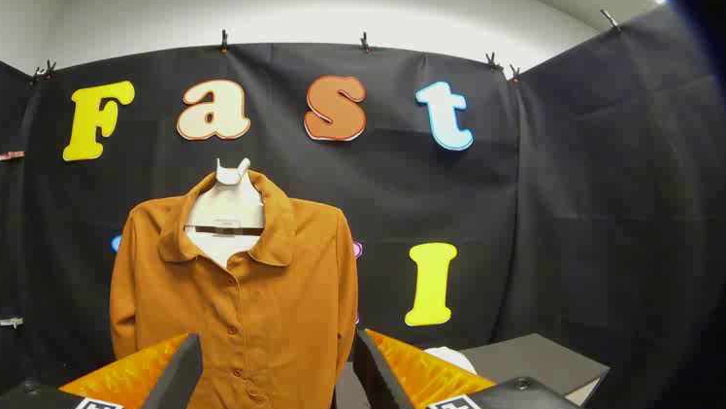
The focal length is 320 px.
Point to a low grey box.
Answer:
(532,366)

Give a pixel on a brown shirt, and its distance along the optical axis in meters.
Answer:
[245,317], 0.448 meters

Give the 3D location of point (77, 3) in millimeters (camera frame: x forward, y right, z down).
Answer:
(727, -1263, -1168)

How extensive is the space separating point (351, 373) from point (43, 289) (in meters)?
1.006

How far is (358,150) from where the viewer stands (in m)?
0.949

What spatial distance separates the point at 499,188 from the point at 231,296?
3.117 ft

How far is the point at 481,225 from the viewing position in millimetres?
1030

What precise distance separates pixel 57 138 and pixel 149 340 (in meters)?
0.883

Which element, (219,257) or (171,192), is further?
(171,192)

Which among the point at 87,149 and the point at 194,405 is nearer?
the point at 194,405

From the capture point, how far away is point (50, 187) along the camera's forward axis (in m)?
0.647

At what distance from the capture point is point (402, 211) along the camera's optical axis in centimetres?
96.6

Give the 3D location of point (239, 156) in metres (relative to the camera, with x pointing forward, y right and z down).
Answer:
(0.855, -0.351, -0.160)

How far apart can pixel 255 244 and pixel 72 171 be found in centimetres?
79.0

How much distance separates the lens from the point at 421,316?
95.9 centimetres

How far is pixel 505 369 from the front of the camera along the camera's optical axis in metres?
0.513

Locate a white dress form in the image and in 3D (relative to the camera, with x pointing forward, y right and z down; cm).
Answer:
(227, 205), at (48.7, -22.0, 0.2)

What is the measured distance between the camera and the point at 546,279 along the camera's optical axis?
3.234ft

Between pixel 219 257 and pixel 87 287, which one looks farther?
pixel 87 287

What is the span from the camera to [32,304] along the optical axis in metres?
0.569
